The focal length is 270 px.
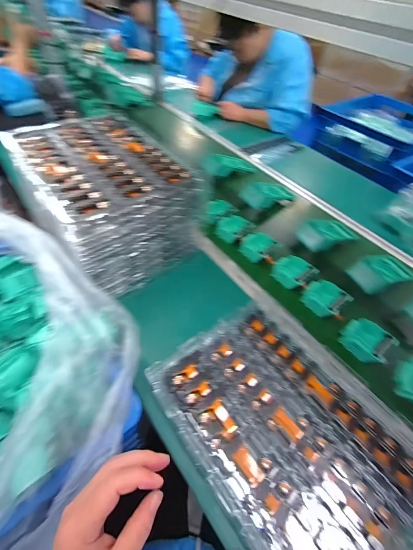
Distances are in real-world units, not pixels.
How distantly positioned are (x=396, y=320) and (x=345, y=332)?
0.18 metres

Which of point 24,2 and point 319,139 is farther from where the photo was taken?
point 319,139

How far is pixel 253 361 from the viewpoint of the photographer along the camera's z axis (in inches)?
18.41

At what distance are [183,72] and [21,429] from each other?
226.9 centimetres

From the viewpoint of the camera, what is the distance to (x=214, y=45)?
116.4 centimetres

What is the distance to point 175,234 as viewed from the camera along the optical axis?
0.55m

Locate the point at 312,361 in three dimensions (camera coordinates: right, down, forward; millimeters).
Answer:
(192, 156, 482)

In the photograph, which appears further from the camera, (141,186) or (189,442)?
(141,186)

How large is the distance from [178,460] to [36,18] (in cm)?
152.6

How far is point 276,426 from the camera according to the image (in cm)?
39.7

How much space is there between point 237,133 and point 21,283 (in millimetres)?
1146

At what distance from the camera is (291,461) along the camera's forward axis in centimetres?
37.5

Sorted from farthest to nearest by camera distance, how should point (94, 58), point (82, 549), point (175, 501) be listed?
point (94, 58) > point (175, 501) > point (82, 549)

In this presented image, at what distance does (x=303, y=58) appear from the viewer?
1136mm

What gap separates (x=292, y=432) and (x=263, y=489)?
0.09 meters

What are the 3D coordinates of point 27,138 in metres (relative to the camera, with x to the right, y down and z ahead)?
(-0.379, -0.290, 0.565)

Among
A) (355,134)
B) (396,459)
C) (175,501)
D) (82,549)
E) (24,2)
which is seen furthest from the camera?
(355,134)

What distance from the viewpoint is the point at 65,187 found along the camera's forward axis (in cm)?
47.0

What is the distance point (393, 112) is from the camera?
5.792 feet

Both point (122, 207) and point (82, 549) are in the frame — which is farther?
point (122, 207)

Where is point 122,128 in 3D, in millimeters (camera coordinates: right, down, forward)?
(-197, -343, 622)

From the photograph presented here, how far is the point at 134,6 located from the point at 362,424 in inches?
94.95

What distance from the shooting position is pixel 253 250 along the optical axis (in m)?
0.67
